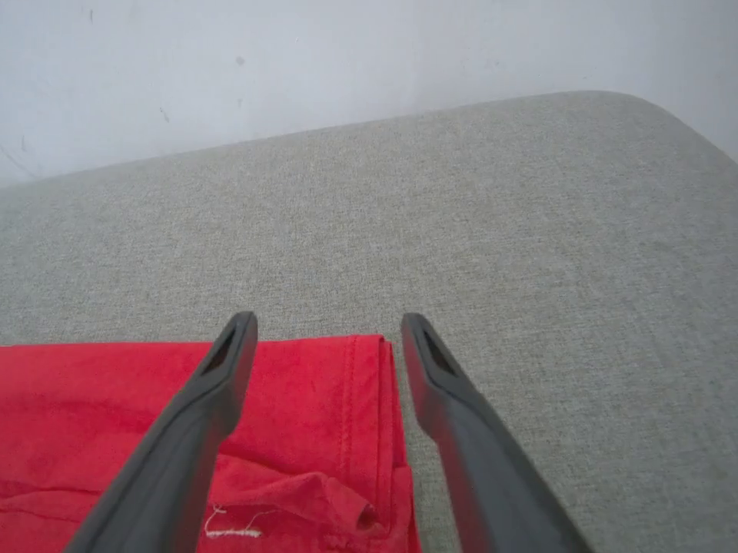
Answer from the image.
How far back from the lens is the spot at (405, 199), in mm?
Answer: Somewhere near 294 millimeters.
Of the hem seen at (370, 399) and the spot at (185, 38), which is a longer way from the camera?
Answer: The spot at (185, 38) is further.
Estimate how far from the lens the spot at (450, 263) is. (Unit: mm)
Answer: The spot at (450, 263) sits about 246 millimeters away.
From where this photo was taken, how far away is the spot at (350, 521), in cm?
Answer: The camera is 14.9 centimeters from the spot at (350, 521).
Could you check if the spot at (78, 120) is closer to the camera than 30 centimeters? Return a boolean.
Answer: False
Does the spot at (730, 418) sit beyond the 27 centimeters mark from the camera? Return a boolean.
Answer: False
